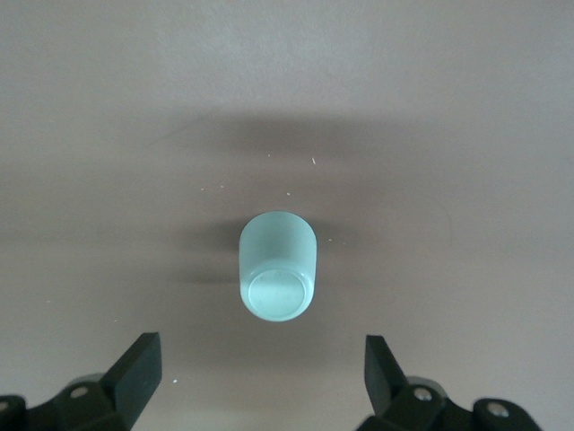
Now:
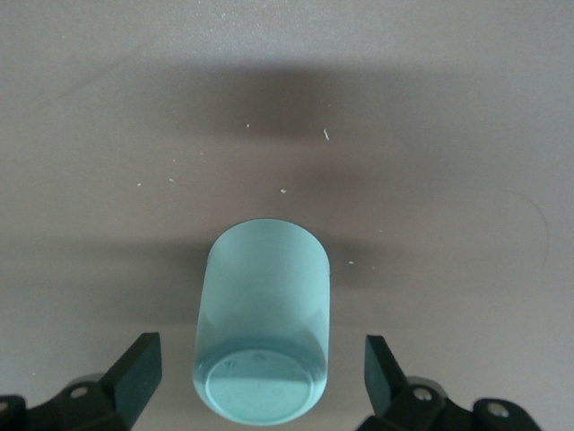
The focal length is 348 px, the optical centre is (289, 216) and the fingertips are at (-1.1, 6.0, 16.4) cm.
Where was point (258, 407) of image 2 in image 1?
[276, 307]
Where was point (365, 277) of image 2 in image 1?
[339, 249]
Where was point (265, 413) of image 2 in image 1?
[280, 311]
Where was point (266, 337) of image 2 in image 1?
[282, 262]
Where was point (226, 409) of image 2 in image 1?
[259, 308]
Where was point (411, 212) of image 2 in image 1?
[366, 208]
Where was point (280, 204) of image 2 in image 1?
[286, 202]
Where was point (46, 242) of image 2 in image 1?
[141, 225]
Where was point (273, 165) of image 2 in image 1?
[283, 178]
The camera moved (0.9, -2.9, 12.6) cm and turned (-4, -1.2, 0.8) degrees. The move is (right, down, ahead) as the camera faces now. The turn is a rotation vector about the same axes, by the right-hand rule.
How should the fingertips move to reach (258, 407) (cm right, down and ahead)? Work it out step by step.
In image 1: (276, 307)
Lens distortion: small
Without the rotation = (276, 307) rotated by (4, 1.2, -0.8) degrees = (285, 282)
Shift in y = 282 - 407 = -125 px
Pixels from centre = 282 - 216 = 66 px
Depth = (focal length · move down - pixels from centre · move ahead) / shift = (348 · (-2.9) - 66 · 12.6) / (-125) = (-1009.2 - 831.6) / (-125) = -1840.8 / (-125) = 14.7 cm
Right of the camera = (x - centre x) · depth / focal length = (258 - 289) · 14.7 / 348 = -1.3 cm
Down from the camera = (y - centre y) · depth / focal length = (407 - 216) · 14.7 / 348 = 8.1 cm
From the fingertips = (right, down, depth) - fingertips = (-1.3, 8.1, 14.7) - (-1.1, 6.0, 16.4) = (-0.2, 2.1, -1.7) cm
Is that point where the fingertips would close? no
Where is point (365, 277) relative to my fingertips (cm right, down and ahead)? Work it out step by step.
In image 1: (339, 249)
Lens distortion: small
Without the rotation = (339, 249) rotated by (4, 1.2, -0.8) degrees = (347, 224)
Shift in y = 224 - 277 = -53 px
Pixels from centre = 224 - 216 = 8 px
Depth = (focal length · move down - pixels from centre · move ahead) / shift = (348 · (-2.9) - 8 · 12.6) / (-53) = (-1009.2 - 100.8) / (-53) = -1110 / (-53) = 20.9 cm
Right of the camera = (x - centre x) · depth / focal length = (365 - 289) · 20.9 / 348 = 4.6 cm
Down from the camera = (y - centre y) · depth / focal length = (277 - 216) · 20.9 / 348 = 3.7 cm
From the fingertips = (right, down, depth) - fingertips = (4.6, 3.7, 20.9) - (-1.1, 6.0, 16.4) = (5.7, -2.3, 4.5) cm
Is that point where the fingertips would close? no
